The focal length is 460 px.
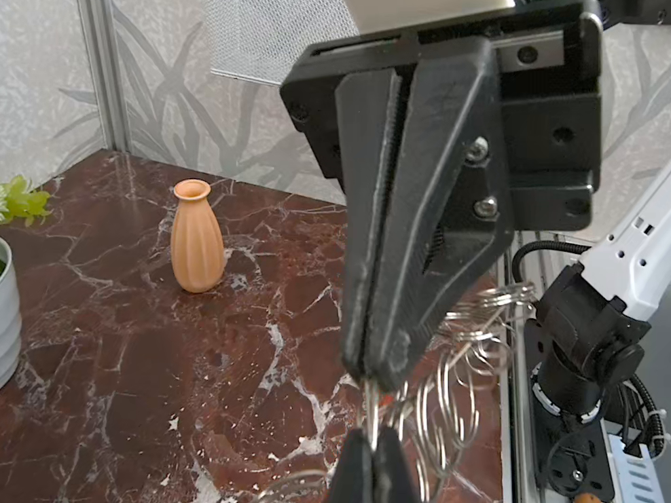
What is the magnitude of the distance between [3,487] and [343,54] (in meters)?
0.448

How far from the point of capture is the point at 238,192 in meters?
0.768

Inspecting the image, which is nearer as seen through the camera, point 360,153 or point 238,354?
point 360,153

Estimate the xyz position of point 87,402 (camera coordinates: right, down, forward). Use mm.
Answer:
(-233, 131, 476)

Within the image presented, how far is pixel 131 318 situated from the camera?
55.7 centimetres

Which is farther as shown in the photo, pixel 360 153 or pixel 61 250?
pixel 61 250

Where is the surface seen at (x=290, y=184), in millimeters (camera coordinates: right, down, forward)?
(-79, -117, 836)

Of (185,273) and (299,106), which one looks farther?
(185,273)

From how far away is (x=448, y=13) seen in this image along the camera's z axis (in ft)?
0.432

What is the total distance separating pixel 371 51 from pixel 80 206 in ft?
2.259

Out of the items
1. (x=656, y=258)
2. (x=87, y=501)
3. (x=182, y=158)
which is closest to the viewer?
(x=656, y=258)

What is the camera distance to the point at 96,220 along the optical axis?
2.258 feet

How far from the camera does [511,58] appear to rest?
0.126 meters

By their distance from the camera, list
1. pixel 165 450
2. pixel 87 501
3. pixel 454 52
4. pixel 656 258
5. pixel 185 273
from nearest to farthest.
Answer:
pixel 454 52
pixel 656 258
pixel 87 501
pixel 165 450
pixel 185 273

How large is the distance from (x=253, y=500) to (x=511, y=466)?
0.241 metres

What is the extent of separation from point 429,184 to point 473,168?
0.091 ft

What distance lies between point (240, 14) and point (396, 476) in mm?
686

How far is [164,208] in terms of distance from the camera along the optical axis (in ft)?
2.372

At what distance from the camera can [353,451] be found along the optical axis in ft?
0.291

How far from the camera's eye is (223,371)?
0.510m

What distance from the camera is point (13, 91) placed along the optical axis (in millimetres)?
682

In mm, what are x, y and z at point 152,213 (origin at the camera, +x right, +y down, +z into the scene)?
(-270, -57, 708)

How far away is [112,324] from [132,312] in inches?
0.91
